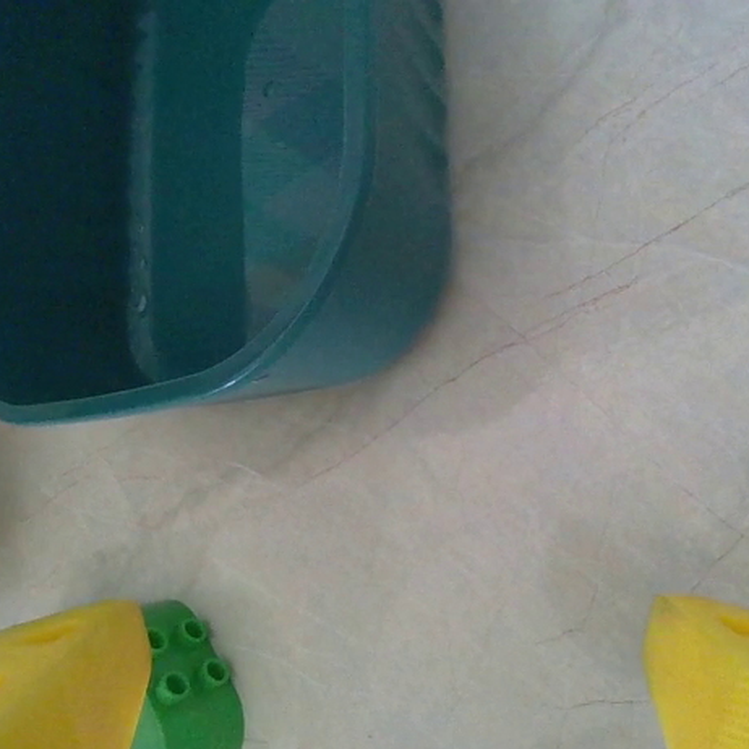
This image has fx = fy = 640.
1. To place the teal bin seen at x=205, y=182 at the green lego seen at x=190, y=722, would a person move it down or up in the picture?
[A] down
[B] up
[A]
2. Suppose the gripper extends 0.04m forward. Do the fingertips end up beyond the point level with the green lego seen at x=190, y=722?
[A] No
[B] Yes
[A]
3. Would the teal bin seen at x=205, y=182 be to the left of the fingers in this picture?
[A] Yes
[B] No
[A]
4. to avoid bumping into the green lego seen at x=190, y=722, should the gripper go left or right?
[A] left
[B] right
[B]
